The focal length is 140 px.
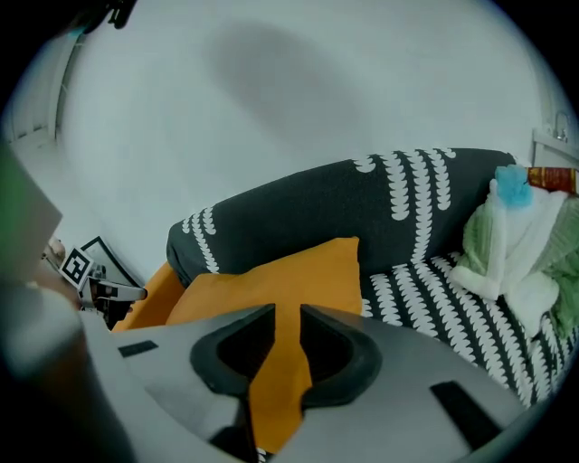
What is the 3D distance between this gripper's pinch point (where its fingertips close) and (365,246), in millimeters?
271

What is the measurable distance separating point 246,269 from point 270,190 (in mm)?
246

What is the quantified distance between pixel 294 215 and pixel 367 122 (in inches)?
11.38

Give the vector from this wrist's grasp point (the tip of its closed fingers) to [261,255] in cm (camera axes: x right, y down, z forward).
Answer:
(-7.6, 0.7, 26.6)

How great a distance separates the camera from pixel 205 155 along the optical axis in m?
0.34

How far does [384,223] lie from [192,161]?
0.58 m

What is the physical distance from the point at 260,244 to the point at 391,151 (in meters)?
0.41

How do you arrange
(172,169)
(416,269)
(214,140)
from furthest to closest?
(172,169) > (214,140) > (416,269)

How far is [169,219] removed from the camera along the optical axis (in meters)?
0.48

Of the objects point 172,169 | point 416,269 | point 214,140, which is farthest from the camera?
point 172,169

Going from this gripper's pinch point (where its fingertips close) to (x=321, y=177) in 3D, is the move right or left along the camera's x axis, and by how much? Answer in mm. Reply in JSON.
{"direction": "right", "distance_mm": 76}

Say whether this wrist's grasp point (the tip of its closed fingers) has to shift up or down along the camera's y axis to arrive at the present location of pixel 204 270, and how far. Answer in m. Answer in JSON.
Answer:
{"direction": "down", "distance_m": 0.085}

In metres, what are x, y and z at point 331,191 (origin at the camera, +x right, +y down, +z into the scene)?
(0.090, -0.094, 0.287)

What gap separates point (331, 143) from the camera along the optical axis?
28.6 cm

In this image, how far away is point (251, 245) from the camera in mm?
371

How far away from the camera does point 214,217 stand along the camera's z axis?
1.250 feet

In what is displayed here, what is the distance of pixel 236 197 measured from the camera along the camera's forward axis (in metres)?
0.36

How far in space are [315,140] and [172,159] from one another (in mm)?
477

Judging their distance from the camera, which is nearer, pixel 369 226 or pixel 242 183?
pixel 369 226

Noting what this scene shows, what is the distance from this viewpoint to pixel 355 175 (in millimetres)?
265

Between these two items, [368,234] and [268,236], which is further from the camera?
[268,236]

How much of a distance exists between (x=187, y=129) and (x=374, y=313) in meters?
0.70

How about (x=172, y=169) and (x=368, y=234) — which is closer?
(x=368, y=234)

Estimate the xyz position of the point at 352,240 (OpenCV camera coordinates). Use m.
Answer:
(0.137, 0.014, 0.288)

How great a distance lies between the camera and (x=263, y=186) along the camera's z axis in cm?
34.0

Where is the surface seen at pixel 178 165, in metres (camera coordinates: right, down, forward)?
(-0.385, -0.237, 0.362)

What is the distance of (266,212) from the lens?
0.34m
